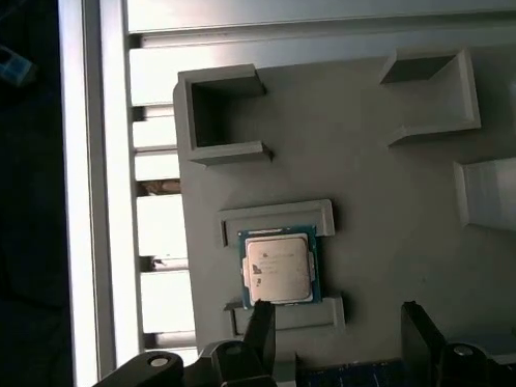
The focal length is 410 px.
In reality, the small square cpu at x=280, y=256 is 0.036 meters wide.
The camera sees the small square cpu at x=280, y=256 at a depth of 0.195 meters.
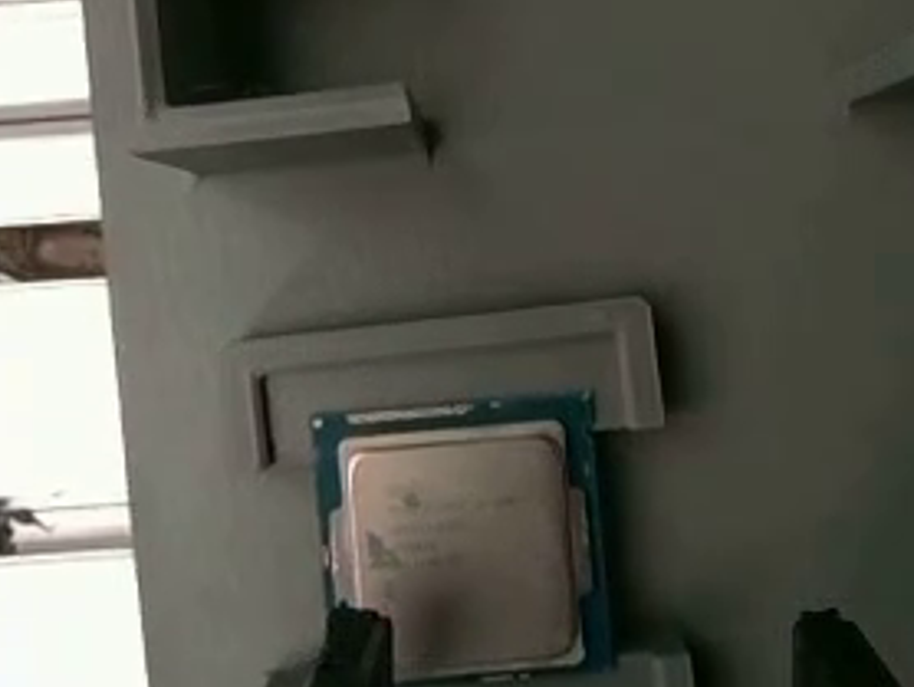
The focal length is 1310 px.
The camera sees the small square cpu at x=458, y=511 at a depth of 0.170 meters.
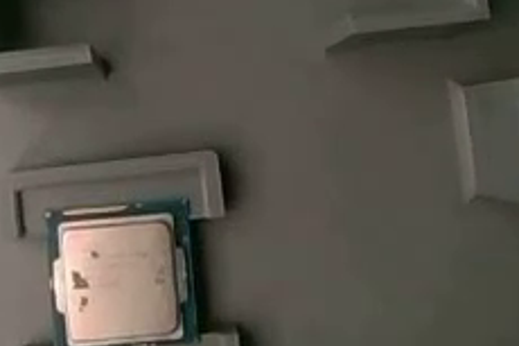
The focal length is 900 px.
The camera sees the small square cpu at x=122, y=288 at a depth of 0.229 meters.
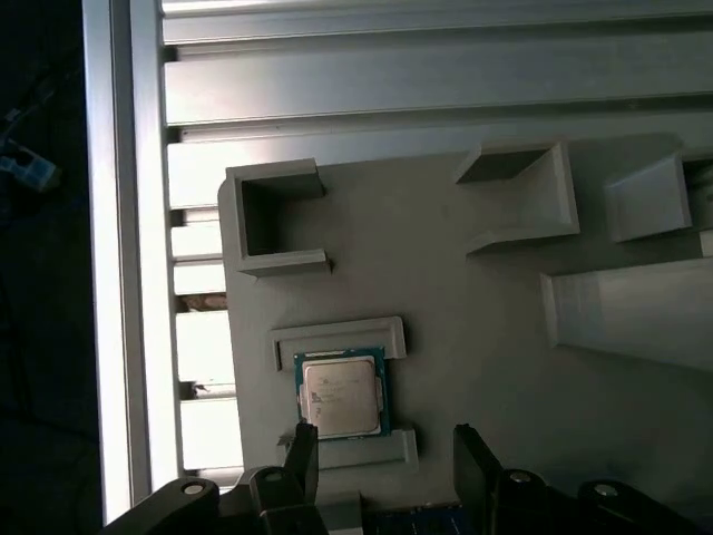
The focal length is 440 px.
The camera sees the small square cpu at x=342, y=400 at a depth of 0.181 meters.
